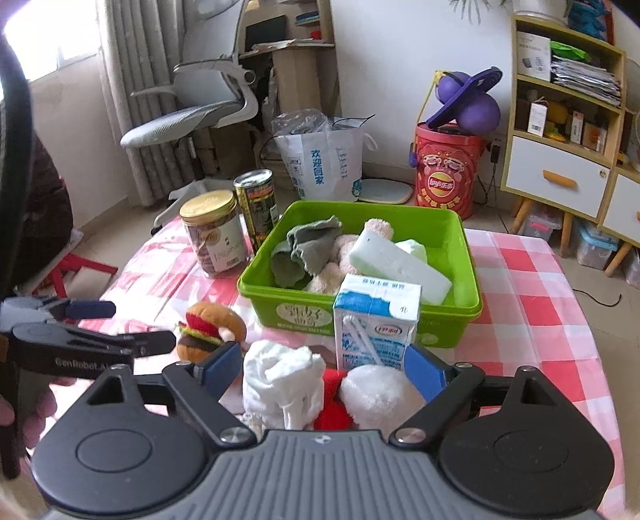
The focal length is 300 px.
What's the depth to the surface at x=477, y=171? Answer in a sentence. The depth is 104.2 centimeters.
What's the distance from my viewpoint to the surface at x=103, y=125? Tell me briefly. Looks like 114.3 centimeters.
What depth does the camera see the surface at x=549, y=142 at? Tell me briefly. About 64.6 centimeters from the camera.
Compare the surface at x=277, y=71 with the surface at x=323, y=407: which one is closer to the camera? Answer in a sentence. The surface at x=323, y=407 is nearer the lens.
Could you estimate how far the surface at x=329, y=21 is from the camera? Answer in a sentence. It's roughly 100.4 centimeters from the lens.
